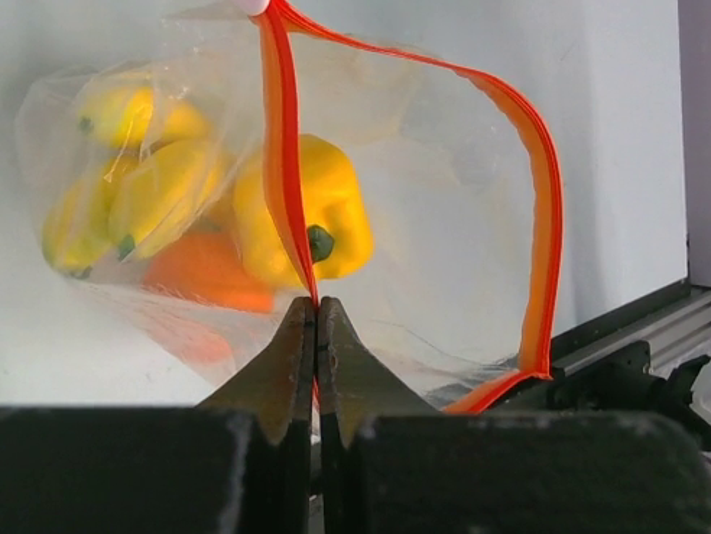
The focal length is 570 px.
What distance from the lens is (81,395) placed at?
13.78 inches

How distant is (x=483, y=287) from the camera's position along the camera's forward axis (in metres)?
0.563

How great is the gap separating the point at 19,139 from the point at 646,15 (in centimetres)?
71.2

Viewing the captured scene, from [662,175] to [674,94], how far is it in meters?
0.108

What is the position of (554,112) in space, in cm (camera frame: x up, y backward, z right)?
(16.5, -60.3, 21.0)

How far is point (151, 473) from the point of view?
0.032m

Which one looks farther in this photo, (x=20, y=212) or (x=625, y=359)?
(x=625, y=359)

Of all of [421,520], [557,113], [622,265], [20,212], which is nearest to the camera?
[421,520]

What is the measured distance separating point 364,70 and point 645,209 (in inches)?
18.45

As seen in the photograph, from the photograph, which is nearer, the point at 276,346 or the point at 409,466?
the point at 409,466

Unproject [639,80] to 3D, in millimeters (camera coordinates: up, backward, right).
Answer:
(228, -696, 346)

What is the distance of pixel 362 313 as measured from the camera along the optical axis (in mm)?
479

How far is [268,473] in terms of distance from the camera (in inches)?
1.87

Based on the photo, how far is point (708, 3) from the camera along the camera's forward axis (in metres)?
0.771

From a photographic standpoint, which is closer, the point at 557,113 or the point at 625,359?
the point at 557,113

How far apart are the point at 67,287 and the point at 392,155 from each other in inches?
10.63

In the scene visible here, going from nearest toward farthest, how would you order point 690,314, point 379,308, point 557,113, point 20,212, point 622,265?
point 20,212 → point 379,308 → point 557,113 → point 622,265 → point 690,314

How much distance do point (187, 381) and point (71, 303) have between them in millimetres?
96

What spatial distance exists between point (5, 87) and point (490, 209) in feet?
1.362

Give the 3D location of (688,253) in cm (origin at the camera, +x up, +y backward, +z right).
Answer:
(2.1, -87.8, 50.3)

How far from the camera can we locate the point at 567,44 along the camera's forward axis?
607 mm

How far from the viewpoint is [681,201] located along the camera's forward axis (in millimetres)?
784

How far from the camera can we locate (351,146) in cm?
44.5
